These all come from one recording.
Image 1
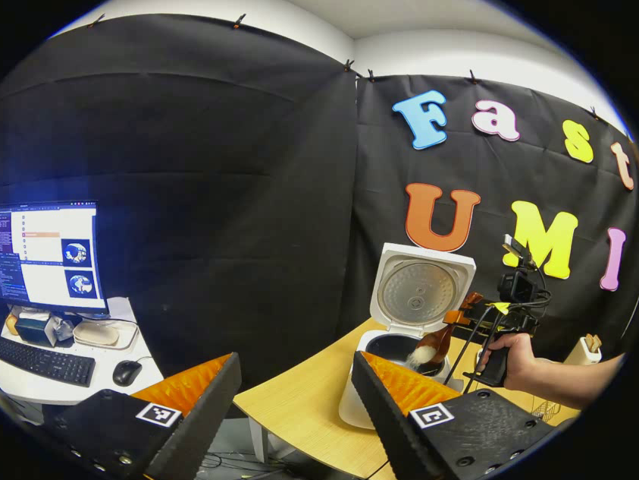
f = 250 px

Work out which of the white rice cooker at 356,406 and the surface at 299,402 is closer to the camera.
the white rice cooker at 356,406
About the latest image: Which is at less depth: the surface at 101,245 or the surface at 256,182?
the surface at 101,245
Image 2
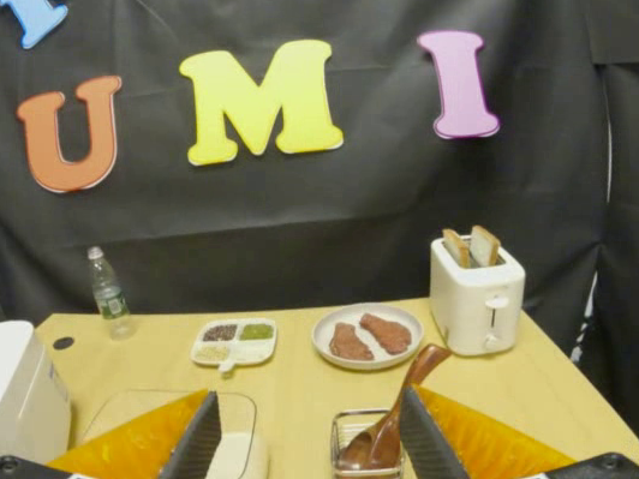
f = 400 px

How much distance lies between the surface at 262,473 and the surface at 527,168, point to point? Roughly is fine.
0.94 m
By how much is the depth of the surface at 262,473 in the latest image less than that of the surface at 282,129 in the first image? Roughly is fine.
0.41 m
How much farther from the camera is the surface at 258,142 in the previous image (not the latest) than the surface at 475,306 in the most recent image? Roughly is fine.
0.18 m
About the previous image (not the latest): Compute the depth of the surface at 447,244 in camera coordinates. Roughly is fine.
0.86 m
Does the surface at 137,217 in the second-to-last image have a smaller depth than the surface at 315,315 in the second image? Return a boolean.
true
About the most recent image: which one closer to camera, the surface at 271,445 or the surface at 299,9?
the surface at 271,445
